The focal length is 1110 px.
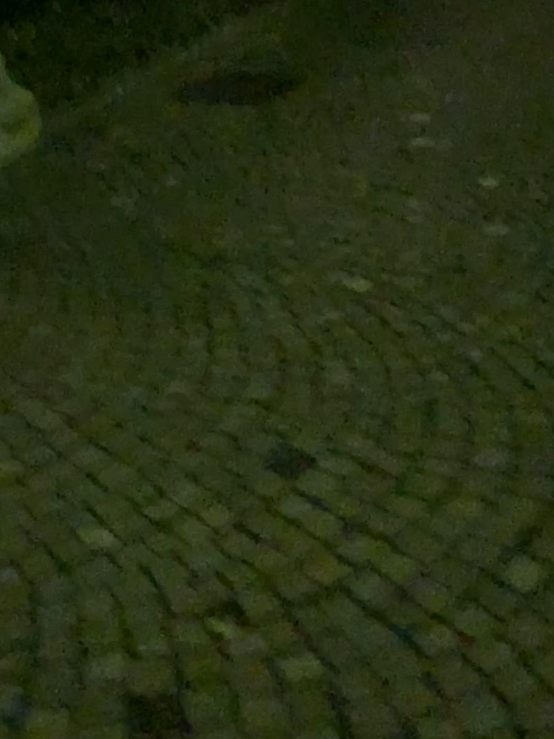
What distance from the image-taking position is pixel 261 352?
11.0ft

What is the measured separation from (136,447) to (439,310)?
3.94 feet

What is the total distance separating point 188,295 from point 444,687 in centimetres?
190

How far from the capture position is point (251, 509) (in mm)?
2613

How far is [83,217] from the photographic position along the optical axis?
4365mm

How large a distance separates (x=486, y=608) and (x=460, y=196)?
7.68 ft

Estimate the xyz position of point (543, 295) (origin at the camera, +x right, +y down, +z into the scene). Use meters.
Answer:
(0.87, -0.25, 3.67)

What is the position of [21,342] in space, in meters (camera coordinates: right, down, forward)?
(-0.81, -0.08, 3.45)

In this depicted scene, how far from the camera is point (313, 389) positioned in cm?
314

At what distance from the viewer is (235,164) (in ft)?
15.0

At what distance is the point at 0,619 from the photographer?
2298mm

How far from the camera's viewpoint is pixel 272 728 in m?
2.04

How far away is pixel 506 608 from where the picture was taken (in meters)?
2.31

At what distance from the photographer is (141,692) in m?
2.11

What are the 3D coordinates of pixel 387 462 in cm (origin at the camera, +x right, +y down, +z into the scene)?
(27, 23, 280)
